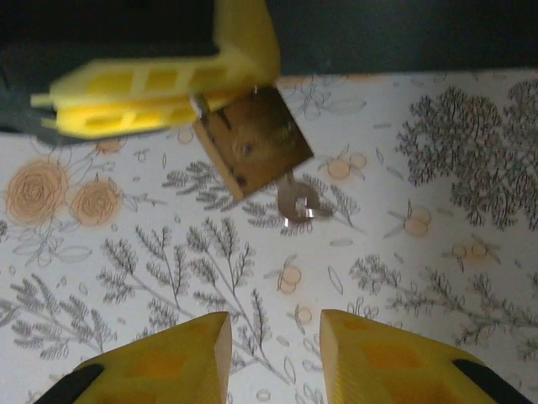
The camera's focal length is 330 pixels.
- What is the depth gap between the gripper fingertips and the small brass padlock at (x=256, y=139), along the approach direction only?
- 2.2 centimeters
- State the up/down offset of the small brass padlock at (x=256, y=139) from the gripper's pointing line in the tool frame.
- up 4.8 centimeters
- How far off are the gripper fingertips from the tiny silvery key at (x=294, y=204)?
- 8.7 centimeters
